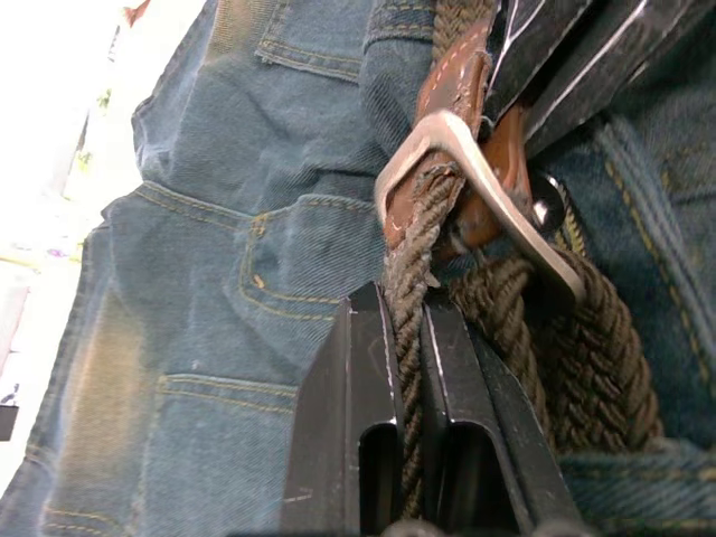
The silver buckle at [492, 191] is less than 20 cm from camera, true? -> yep
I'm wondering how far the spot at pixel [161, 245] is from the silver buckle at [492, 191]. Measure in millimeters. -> about 225 mm
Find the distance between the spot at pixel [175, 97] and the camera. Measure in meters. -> about 0.361 m
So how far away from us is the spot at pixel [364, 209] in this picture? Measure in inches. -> about 6.0 in
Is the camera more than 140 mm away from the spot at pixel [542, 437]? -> nope
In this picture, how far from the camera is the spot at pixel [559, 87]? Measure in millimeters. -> about 79 mm
